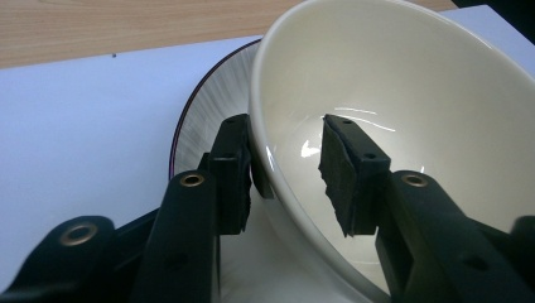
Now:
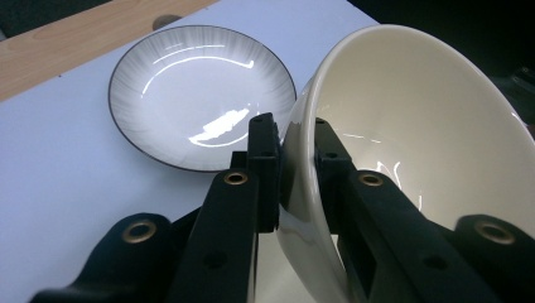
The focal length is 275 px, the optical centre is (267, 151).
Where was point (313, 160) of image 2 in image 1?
moved
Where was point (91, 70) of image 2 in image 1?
[167, 60]
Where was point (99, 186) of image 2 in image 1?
out of view
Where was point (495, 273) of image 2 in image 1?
on the gripper
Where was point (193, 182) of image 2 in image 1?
out of view
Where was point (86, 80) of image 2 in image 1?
[153, 74]
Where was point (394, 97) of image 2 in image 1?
out of view
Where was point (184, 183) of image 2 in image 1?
out of view
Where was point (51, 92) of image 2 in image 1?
[87, 77]
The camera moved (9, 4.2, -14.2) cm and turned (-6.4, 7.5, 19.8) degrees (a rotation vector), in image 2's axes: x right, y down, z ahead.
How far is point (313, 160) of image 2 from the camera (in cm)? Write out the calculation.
Same point in image 1: it moved, so can't triangulate
Depth ≈ 7.5 cm
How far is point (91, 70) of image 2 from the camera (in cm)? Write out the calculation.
Same point in image 1: (167, 60)
Lens distortion: small
Without the rotation = (167, 60) rotated by (6.4, -7.5, -19.8) degrees = (86, 68)
Parallax in x = 86 - 91 = -5 px, too small to triangulate
Depth ≈ 29.4 cm
